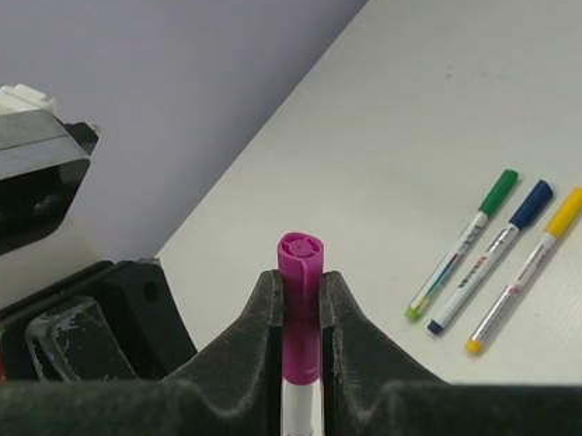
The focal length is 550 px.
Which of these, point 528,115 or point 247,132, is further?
point 247,132

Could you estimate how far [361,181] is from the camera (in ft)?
1.803

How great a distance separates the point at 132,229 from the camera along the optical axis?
727 millimetres

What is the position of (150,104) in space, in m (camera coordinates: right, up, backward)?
(-0.172, 0.140, -0.685)

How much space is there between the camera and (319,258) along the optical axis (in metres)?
0.135

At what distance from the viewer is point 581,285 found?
13.91 inches

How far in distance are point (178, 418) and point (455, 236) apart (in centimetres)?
43.0

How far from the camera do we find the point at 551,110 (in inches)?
17.66

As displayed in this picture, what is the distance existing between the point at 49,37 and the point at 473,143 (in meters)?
0.461

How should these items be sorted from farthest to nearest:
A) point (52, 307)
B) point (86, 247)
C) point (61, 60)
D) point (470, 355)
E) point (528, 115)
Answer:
point (61, 60)
point (528, 115)
point (470, 355)
point (86, 247)
point (52, 307)

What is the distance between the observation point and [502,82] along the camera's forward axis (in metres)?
0.503

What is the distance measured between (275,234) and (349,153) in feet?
0.384

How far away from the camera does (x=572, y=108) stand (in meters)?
0.436

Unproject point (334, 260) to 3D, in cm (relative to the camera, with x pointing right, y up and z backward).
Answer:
(4.1, -3.9, -51.2)

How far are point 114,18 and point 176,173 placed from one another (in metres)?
0.201

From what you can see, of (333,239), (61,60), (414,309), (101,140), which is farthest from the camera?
(101,140)

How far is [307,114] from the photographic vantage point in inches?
26.94

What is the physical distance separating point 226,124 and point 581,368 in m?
0.539

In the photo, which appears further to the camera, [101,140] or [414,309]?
[101,140]

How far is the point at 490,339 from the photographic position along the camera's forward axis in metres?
0.372

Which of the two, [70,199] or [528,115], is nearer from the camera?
[70,199]

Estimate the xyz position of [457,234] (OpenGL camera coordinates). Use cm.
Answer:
(13.4, -1.4, -43.9)

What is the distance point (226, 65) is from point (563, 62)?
1.338 ft
